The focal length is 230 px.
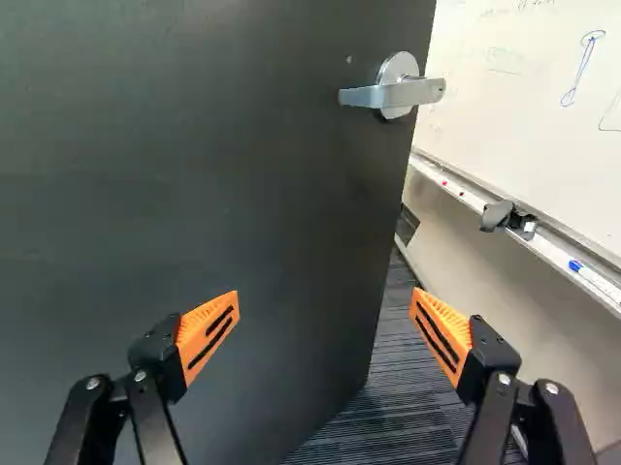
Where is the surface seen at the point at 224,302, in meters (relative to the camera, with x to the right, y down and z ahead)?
(-0.067, 0.044, 0.165)

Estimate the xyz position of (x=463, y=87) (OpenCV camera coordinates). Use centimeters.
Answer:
(53.8, -57.4, 85.0)

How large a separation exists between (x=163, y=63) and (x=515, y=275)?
105.1 cm

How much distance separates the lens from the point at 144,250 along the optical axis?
0.239 metres

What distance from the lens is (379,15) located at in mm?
293

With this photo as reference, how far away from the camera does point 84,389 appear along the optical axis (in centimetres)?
9.5

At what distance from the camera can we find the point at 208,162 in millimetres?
243

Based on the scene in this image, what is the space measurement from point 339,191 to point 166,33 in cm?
26.8

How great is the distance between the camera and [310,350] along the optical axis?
0.541 m

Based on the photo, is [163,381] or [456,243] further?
[456,243]

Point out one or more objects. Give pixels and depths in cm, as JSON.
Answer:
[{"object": "ajar door", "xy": [194, 193], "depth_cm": 24.7}, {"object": "handle", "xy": [393, 94], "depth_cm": 27.2}]

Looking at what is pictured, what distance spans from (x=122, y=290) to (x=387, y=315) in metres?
1.175

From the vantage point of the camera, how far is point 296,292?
424 mm

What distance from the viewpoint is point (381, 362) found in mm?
1008

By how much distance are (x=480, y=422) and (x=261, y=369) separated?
1.474 ft

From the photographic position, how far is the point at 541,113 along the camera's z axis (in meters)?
0.576

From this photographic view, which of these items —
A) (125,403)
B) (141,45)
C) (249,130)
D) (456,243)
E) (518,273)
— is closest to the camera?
(125,403)

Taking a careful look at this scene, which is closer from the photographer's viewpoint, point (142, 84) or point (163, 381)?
point (163, 381)
